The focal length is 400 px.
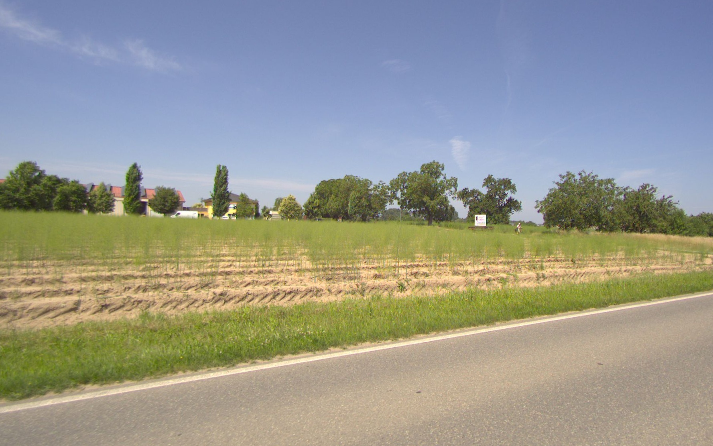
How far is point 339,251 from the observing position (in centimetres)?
1220

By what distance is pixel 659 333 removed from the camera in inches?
232

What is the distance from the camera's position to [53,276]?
32.9 feet

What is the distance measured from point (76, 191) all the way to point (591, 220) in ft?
275

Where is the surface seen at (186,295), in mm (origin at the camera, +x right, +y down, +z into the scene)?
(-3443, 1413, 7973)

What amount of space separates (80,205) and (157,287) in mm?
81737

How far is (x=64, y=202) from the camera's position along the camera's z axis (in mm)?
71863

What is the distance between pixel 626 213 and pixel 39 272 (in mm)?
65651

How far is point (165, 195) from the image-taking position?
79971 mm

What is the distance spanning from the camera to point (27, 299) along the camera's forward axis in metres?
6.87

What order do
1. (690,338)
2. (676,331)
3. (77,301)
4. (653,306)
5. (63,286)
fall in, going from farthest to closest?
(63,286) > (653,306) > (77,301) > (676,331) > (690,338)

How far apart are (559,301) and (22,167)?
88.9m

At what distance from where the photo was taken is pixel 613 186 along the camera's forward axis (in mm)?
49302

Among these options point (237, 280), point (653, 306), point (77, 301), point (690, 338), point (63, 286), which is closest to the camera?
point (690, 338)

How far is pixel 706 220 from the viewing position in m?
63.0

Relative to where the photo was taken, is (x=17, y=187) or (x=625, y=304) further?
(x=17, y=187)

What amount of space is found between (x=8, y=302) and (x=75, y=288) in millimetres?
2147

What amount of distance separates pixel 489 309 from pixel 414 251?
6506mm

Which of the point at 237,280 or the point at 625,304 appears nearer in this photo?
the point at 625,304

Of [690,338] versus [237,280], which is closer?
[690,338]

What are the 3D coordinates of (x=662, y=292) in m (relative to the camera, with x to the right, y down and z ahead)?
(7.81, 1.69, 10.06)

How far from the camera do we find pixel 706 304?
8.40 metres

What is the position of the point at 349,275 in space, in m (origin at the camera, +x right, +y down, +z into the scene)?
(-0.23, 1.58, 12.25)
